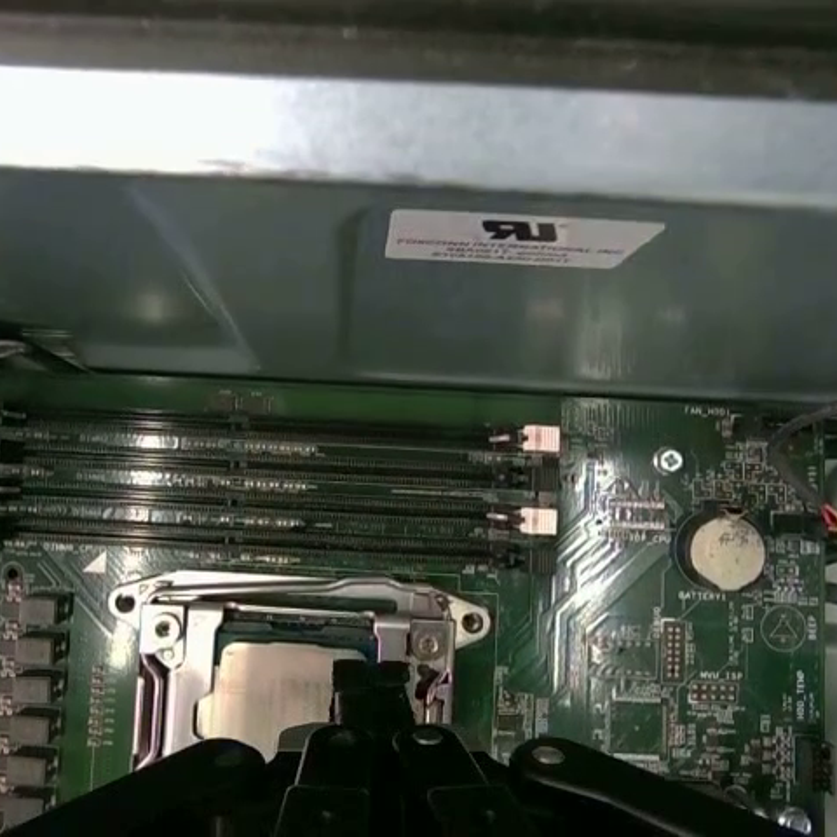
When the round coin battery at (729, 551) is pulled away from the cpu, which side of the round coin battery at (729, 551) goes last, left or right?
=> Left
To reach the cpu from the image centre, should the gripper move away from or towards the image's right edge?
=> Away from
If this picture were rotated 90 degrees counterclockwise, which of the round coin battery at (729, 551) or the cpu would be further left?
=> The round coin battery
If this image loads line by line from the bottom up, which of the cpu or the round coin battery at (729, 551) appears on screen first?
=> The cpu
